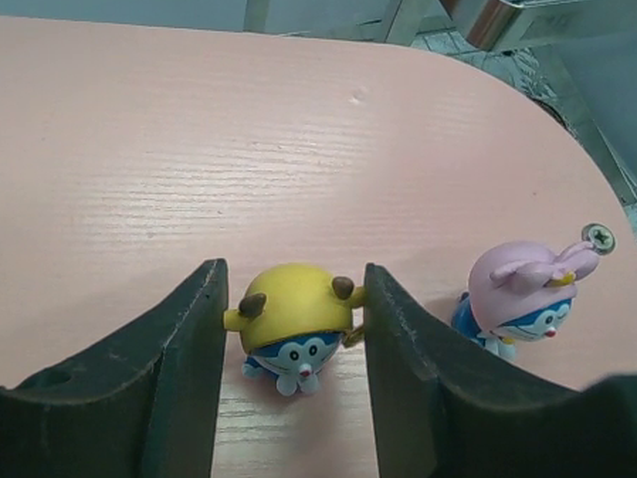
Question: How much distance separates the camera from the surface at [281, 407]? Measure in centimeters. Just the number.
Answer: 16.5

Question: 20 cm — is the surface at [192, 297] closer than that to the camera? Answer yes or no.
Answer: yes

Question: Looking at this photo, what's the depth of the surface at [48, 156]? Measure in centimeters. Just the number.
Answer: 18.1

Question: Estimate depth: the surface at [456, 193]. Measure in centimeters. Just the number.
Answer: 20.8

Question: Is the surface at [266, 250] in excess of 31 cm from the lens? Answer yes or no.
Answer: no

